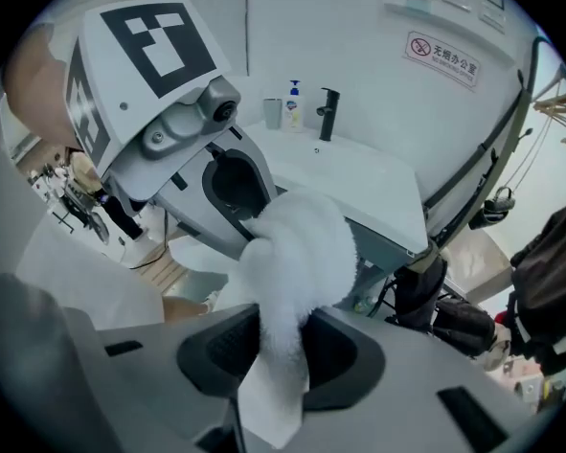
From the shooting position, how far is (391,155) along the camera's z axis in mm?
446

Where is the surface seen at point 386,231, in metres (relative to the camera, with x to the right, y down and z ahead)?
(0.194, 0.008, 0.236)

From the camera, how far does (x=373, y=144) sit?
0.466m

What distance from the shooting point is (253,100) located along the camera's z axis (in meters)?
0.575

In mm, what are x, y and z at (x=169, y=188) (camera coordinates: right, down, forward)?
(-69, -24, 73)

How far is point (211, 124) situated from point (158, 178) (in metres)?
0.050

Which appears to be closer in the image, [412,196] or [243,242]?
[243,242]

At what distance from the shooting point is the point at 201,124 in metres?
0.074

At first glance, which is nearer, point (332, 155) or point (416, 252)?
point (416, 252)

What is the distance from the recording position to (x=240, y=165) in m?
0.126

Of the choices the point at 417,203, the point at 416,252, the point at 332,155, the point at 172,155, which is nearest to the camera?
the point at 172,155

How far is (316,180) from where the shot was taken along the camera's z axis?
306 millimetres

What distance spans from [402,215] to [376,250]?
94 mm

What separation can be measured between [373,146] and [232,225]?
0.621 m

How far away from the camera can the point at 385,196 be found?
11.32 inches

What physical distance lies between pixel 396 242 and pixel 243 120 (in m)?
0.778

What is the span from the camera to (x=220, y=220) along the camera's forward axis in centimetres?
10.0

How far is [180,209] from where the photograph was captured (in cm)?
7.8

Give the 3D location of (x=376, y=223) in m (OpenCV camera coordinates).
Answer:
(0.175, -0.006, 0.241)

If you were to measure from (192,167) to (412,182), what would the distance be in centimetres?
53.9

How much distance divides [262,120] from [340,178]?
582mm

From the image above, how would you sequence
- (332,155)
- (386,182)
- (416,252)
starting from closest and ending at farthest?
(416,252), (386,182), (332,155)

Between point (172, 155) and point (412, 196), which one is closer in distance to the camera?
point (172, 155)
